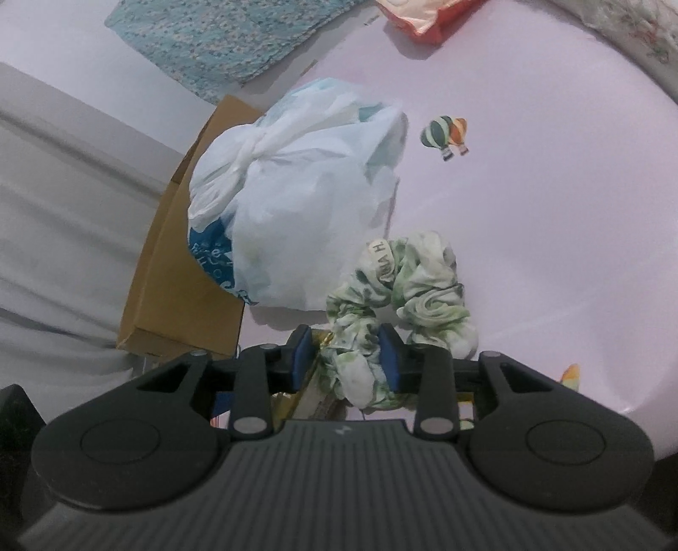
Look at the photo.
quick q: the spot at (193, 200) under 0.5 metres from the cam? Yes
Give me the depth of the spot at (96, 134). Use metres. 1.289 metres
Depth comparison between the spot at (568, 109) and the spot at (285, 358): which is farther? The spot at (568, 109)
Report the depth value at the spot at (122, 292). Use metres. 1.328 metres
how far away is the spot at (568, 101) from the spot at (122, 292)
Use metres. 1.735 metres
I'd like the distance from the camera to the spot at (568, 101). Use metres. 0.127 metres
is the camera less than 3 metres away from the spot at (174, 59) Yes
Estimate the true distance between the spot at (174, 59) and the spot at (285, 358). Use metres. 2.176 metres
